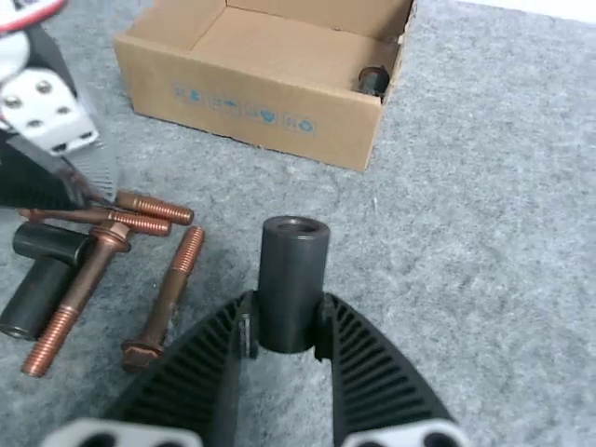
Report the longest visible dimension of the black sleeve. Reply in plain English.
A ruler laid along the black sleeve would read about 3.8 cm.
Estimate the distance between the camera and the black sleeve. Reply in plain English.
In this image, the depth of the black sleeve is roughly 10.5 cm.
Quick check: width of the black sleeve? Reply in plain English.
The black sleeve is roughly 1.7 cm across.
